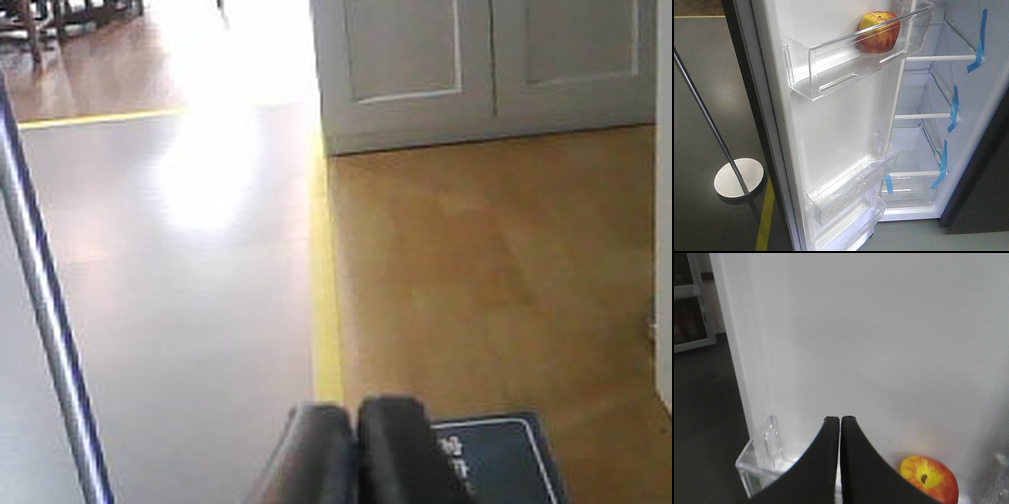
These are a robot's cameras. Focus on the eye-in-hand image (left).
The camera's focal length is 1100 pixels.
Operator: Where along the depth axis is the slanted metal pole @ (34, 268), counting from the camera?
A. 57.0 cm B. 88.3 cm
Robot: B. 88.3 cm
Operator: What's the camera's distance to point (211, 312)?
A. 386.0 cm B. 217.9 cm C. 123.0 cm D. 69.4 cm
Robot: B. 217.9 cm
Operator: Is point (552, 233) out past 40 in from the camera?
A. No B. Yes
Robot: B. Yes
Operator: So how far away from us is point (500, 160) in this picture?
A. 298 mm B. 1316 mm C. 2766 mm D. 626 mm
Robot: C. 2766 mm
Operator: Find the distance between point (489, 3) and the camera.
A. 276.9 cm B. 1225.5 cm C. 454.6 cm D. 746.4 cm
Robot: A. 276.9 cm
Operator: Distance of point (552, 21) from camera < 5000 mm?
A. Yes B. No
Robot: A. Yes
